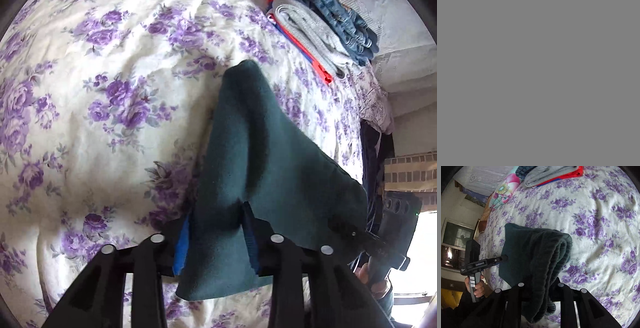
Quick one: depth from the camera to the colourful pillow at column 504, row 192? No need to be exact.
30 centimetres
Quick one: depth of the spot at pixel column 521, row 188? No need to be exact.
31 centimetres
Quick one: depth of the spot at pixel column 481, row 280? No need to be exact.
20 centimetres
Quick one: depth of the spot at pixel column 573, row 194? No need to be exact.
13 centimetres
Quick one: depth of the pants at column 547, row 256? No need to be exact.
9 centimetres
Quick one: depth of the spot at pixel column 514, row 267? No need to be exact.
20 centimetres
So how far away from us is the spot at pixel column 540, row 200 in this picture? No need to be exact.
20 centimetres
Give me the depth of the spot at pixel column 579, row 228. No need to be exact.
12 centimetres
